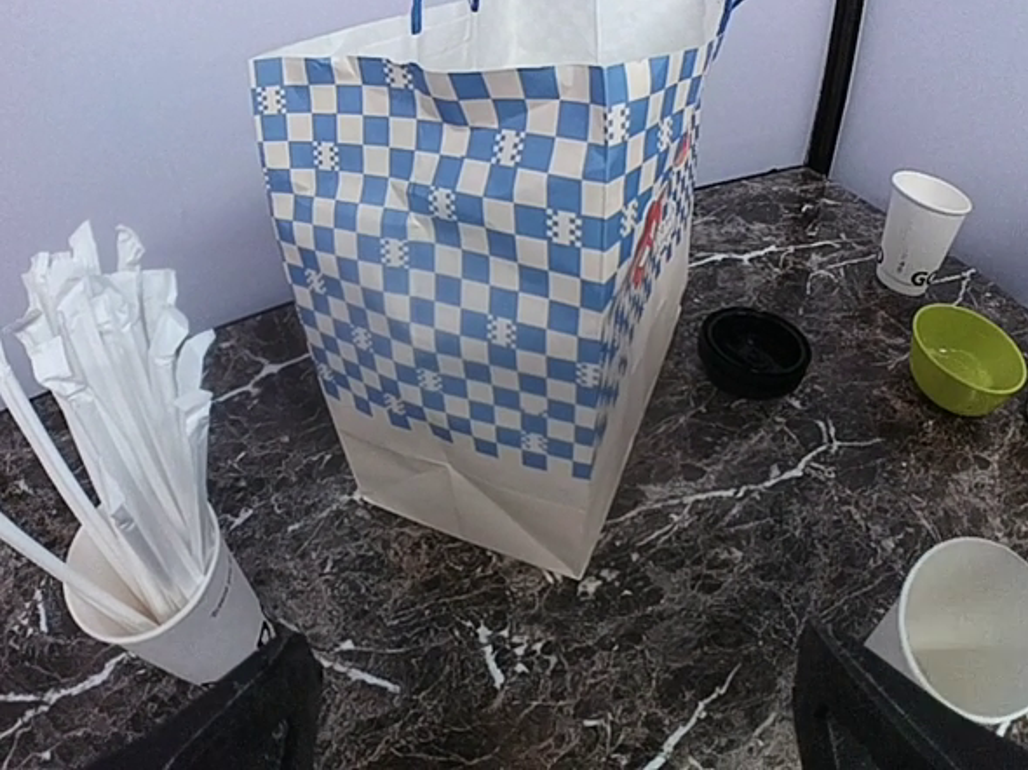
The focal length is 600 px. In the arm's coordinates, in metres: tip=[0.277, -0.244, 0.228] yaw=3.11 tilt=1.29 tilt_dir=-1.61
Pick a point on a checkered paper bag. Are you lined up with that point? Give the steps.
Checkered paper bag: at (507, 267)
Spot straight below the gripper: below the image
Error right in the image ≈ -0.015 m
Error up in the image ≈ 0.143 m
Image right, in the arm's axes = (cos(yaw), sin(yaw)) = (cos(3.11), sin(3.11)) = (-1.000, 0.032)
Image up, in the arm's axes = (-sin(yaw), cos(yaw)) = (-0.032, -1.000)
Move = error right · image right + error up · image up = -0.015 · (-1.000, 0.032) + 0.143 · (-0.032, -1.000) = (0.010, -0.143) m
Target = tip + move = (0.277, -0.244) + (0.010, -0.143) = (0.287, -0.387) m
Length of the move = √(0.010² + (-0.143)²) = 0.143 m
Lined up (within 0.02 m)? 0.143 ≥ 0.02, so no
